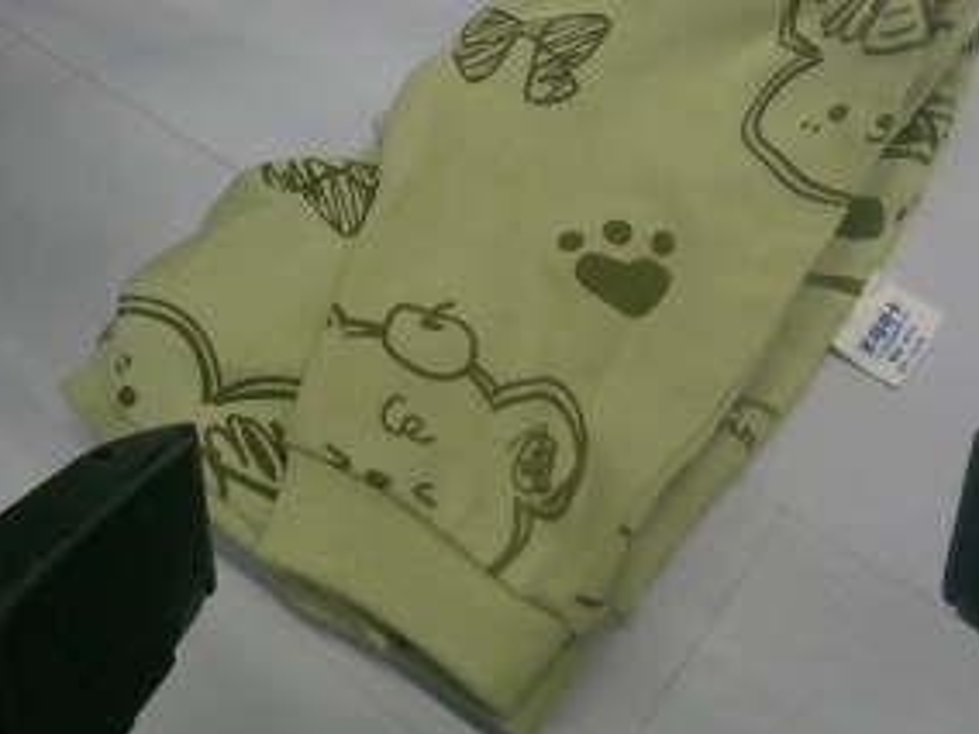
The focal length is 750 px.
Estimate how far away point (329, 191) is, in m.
0.195
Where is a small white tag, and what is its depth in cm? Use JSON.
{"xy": [887, 329], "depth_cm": 19.2}
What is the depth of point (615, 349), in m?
0.175
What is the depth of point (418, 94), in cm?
20.1
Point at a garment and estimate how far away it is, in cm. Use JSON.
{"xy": [536, 294], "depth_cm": 18.0}
